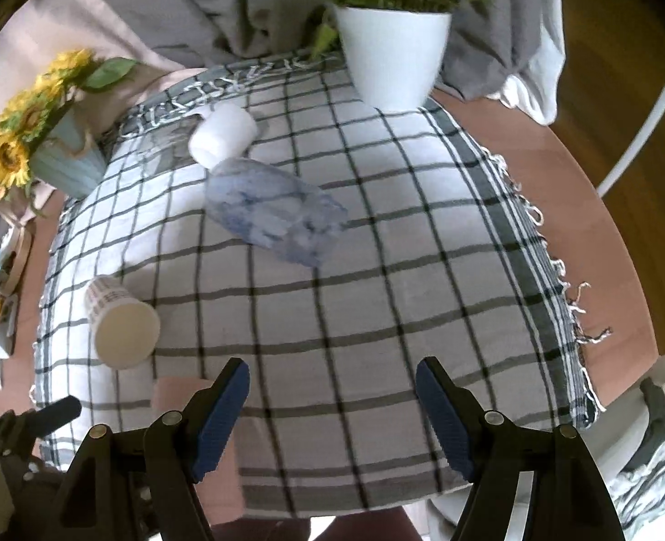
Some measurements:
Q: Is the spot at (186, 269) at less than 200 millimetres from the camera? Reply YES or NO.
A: NO
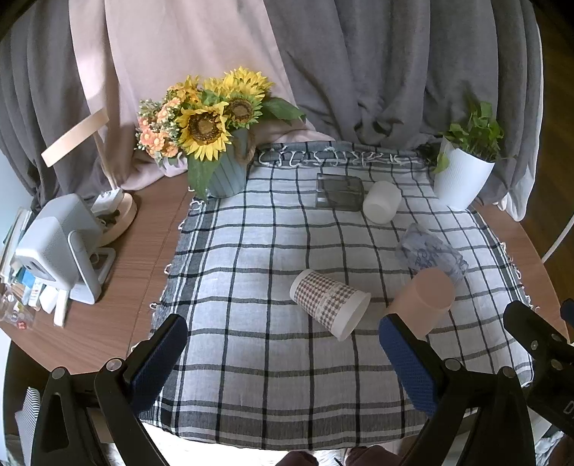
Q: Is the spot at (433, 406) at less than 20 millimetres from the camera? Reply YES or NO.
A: NO
